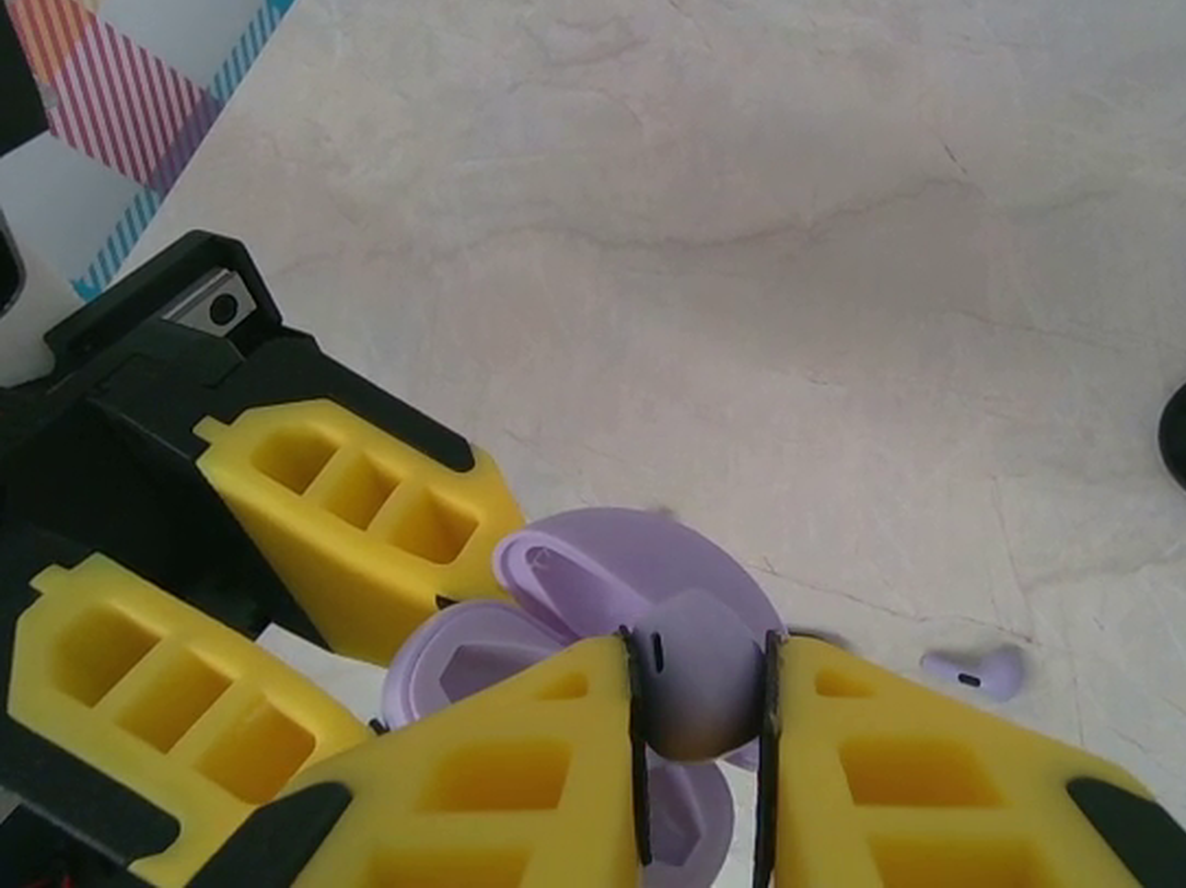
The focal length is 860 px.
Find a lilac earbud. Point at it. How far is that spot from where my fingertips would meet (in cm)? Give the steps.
Where the fingertips would meet: pixel (703, 690), depth ~ 9.3 cm
Lilac earbud: pixel (998, 674), depth ~ 29.1 cm
Forward = object depth - fingertip depth = 29.1 - 9.3 = 19.8 cm
Right of the fingertips ~ 10.4 cm
Down from the fingertips ~ 7.0 cm
Total distance = sqrt(forward**2 + right**2 + down**2) = sqrt(19.8**2 + 10.4**2 + 7.0**2) = 23.4 cm
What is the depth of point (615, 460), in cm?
38.7
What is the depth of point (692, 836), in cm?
10.7
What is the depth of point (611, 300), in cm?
41.8
